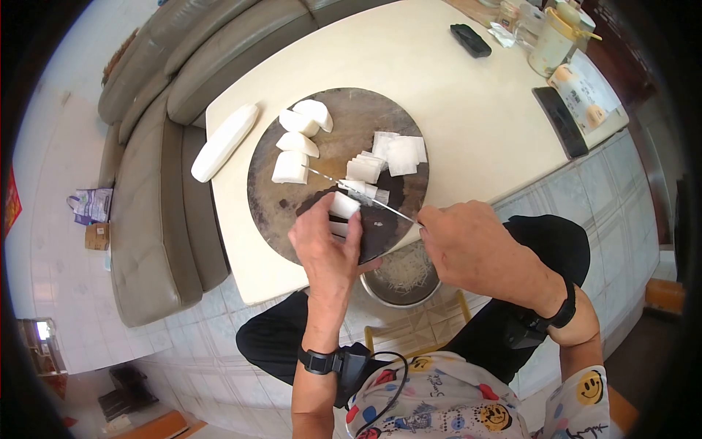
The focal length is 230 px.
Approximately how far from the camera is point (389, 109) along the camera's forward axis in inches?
12.54

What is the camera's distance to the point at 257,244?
16.53 inches

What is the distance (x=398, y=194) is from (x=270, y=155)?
237 mm

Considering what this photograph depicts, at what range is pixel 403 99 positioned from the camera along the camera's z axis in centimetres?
35.3

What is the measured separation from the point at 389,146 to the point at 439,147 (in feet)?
0.330

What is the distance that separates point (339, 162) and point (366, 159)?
47 millimetres

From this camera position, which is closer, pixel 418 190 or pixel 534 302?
pixel 534 302

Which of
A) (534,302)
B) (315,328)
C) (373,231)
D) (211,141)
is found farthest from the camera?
(211,141)

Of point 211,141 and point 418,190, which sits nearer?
point 418,190

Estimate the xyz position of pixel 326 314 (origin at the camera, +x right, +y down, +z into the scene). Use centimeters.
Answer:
(-2.9, 10.4, 26.9)

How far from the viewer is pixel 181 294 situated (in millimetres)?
630

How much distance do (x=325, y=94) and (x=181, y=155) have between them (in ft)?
3.210

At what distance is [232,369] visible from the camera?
3.288ft

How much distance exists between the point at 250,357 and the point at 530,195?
1.073 meters

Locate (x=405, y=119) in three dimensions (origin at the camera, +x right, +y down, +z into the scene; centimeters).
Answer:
(8.7, -17.2, 30.9)

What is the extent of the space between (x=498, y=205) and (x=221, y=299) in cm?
136.0

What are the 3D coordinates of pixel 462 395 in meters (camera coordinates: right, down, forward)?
(0.174, 0.252, 0.246)

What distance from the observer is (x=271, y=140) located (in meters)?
0.369

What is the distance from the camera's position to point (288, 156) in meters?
0.332

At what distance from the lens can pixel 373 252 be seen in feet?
1.041

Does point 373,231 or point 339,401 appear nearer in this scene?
point 373,231

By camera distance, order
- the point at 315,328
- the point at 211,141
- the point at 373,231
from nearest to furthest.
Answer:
the point at 315,328
the point at 373,231
the point at 211,141

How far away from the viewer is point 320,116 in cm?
30.1
